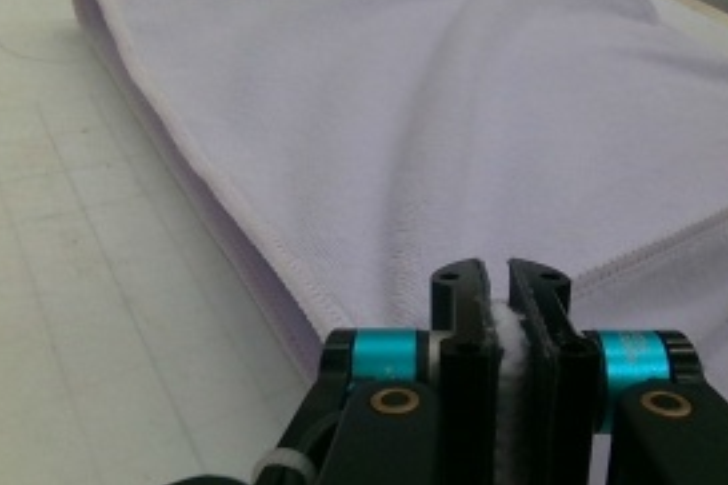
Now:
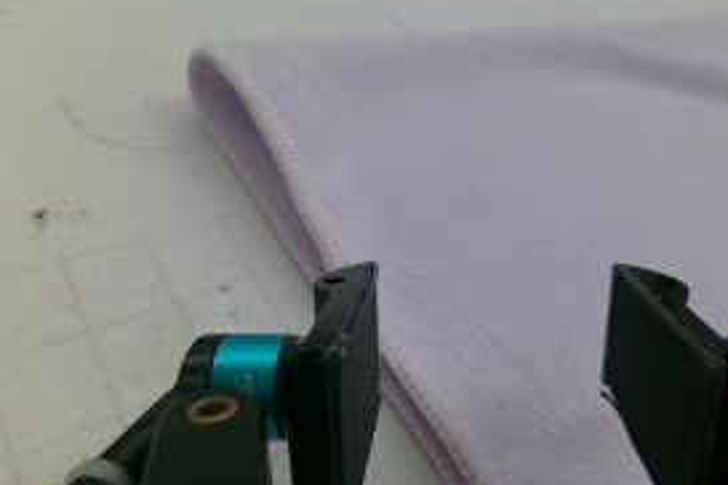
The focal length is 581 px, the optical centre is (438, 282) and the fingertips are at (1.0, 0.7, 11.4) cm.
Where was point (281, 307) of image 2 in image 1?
[147, 184]
